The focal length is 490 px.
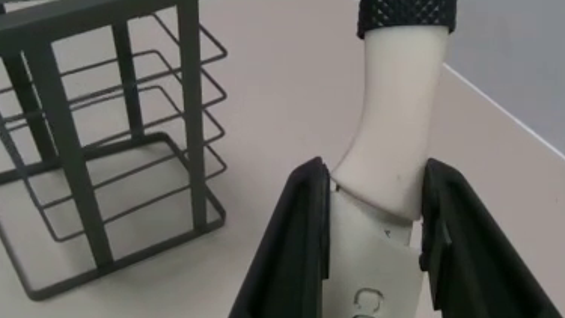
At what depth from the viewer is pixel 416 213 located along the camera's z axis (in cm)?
11.7

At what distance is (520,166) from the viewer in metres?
0.51

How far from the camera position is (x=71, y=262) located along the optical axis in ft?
1.14

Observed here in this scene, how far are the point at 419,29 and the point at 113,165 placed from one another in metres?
0.34

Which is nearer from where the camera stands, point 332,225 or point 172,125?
point 332,225

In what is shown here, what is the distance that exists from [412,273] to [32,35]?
192 millimetres

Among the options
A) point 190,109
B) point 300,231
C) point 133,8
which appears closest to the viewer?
point 300,231

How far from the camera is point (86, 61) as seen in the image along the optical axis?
50.3 cm

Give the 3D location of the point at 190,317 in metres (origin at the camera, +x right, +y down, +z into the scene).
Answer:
(-0.060, 0.106, 0.332)

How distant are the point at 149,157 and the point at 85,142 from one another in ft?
0.18

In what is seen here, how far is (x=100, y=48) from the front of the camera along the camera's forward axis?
521 millimetres

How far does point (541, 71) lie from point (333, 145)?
25.6 cm

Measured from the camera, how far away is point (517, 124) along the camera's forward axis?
562 millimetres

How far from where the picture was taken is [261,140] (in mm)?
459

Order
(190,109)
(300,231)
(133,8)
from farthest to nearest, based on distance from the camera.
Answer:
(190,109) → (133,8) → (300,231)

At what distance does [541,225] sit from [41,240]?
16.67 inches

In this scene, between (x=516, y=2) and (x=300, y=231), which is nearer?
(x=300, y=231)

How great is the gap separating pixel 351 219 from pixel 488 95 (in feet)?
1.77

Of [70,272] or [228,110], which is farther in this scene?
[228,110]

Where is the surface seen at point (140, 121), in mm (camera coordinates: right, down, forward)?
(-117, -31, 433)

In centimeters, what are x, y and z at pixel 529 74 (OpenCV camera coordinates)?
(28.0, -9.6, 53.5)

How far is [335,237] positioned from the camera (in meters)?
0.12

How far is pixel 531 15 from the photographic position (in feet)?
1.66
